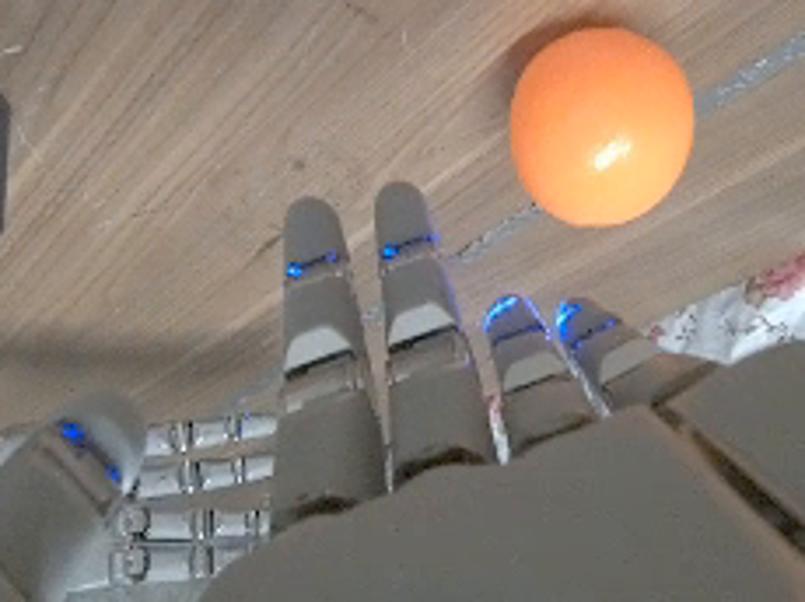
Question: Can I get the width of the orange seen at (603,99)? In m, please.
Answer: Around 0.069 m, I'd say.

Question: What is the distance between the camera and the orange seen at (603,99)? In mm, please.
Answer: Estimated at 297 mm.

